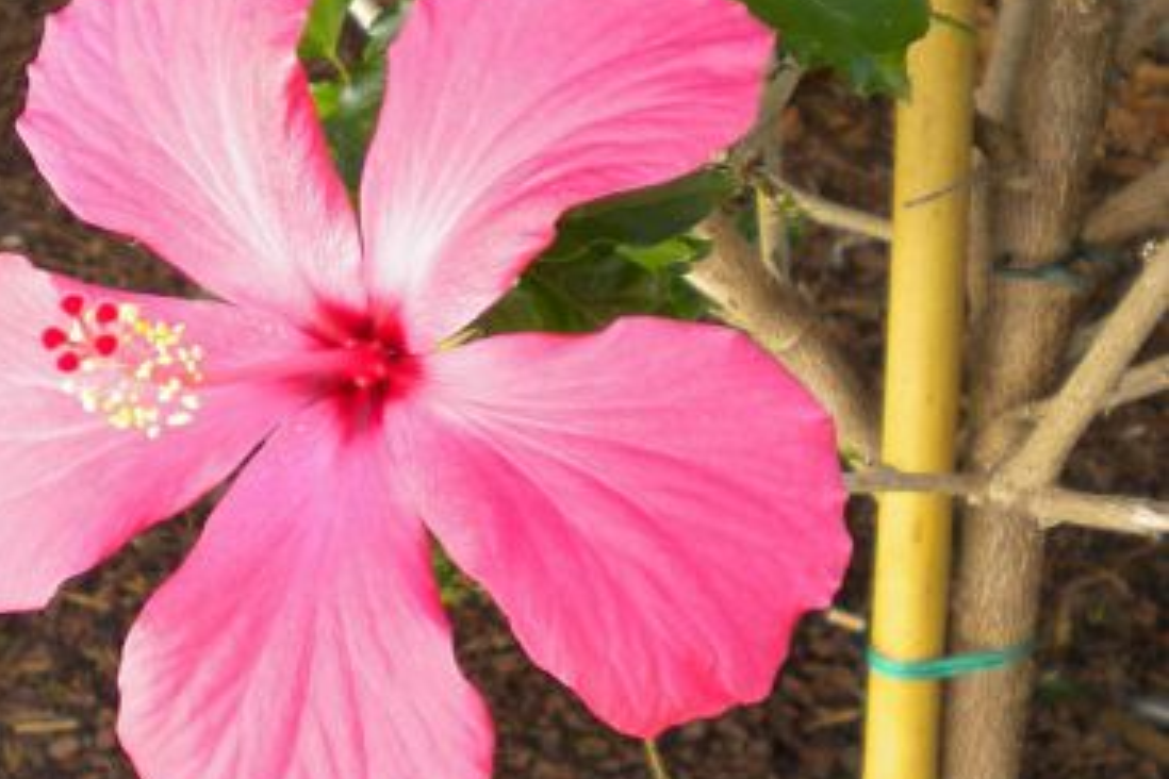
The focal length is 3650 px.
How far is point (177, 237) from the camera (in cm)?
53.0
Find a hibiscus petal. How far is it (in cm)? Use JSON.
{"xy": [311, 678], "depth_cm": 50.9}
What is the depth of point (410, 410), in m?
0.520
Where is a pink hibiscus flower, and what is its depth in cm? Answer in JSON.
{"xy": [372, 384], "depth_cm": 52.9}
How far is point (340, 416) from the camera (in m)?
0.528
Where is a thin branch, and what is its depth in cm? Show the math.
Pixel: (787, 330)
Edge pixels: (701, 225), (879, 448)
Size in pixels = sqrt((879 - 701)**2 + (448 - 225)**2) = 285 px
Real size ~ 5.7 cm
Distance = focal length * real size / size in pixels = 3650 * 5.7 / 285 = 73.0 cm
